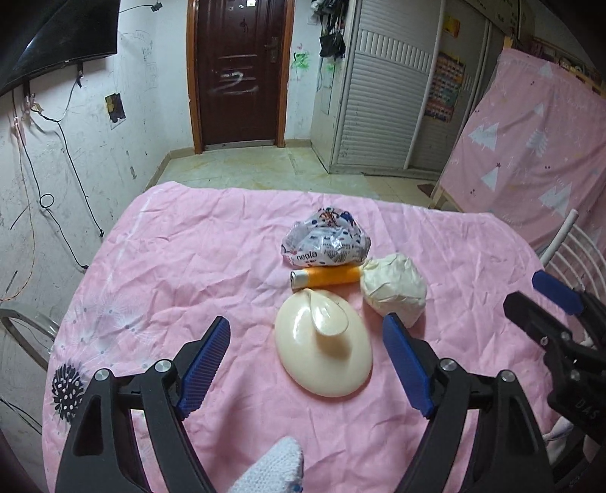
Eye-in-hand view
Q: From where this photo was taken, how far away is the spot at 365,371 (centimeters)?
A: 13.0 centimeters
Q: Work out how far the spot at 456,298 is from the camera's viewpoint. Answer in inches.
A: 7.1 inches
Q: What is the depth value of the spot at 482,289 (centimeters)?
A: 18.9 centimeters
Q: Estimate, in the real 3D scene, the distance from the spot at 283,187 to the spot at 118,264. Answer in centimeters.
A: 155.5 centimeters
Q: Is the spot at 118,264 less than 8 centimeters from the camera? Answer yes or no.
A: no
